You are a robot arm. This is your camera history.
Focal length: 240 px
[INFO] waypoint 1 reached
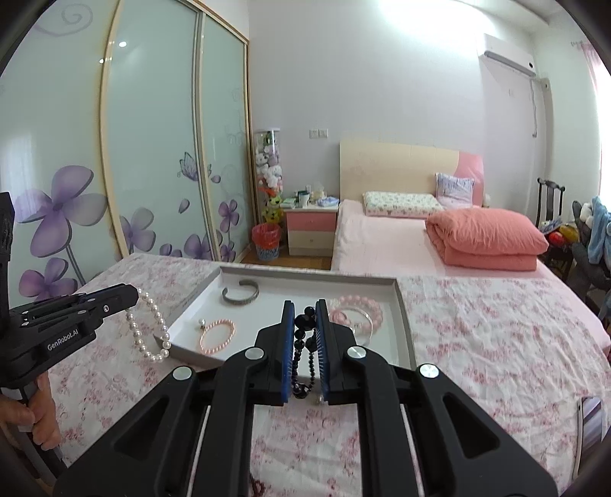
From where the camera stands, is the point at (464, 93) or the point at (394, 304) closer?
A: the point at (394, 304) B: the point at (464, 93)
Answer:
A: the point at (394, 304)
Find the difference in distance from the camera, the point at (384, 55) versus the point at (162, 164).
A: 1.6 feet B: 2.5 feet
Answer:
A: 1.6 feet
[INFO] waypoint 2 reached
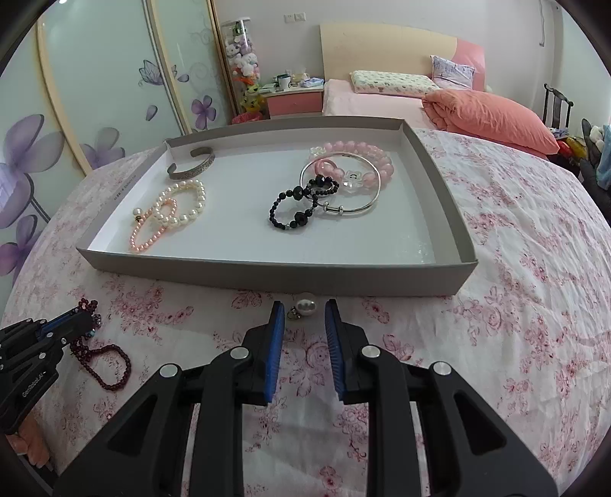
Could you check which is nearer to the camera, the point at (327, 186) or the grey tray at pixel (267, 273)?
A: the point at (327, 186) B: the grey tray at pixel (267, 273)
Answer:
B: the grey tray at pixel (267, 273)
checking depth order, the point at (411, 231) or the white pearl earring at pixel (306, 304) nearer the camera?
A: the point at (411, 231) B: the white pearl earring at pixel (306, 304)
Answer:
B: the white pearl earring at pixel (306, 304)
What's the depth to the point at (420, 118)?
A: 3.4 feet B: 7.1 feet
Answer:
A: 3.4 feet
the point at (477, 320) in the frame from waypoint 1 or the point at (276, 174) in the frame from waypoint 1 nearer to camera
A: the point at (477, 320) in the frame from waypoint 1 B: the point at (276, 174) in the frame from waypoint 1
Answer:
A: the point at (477, 320) in the frame from waypoint 1
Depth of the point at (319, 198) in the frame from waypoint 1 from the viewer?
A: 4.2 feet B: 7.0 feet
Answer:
B: 7.0 feet
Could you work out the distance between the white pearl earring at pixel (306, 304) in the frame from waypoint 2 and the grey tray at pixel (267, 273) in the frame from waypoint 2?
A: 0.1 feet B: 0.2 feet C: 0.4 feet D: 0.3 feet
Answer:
A: 0.1 feet
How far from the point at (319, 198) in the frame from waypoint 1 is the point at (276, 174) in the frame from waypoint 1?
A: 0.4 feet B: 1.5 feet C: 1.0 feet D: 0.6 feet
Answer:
B: 1.5 feet
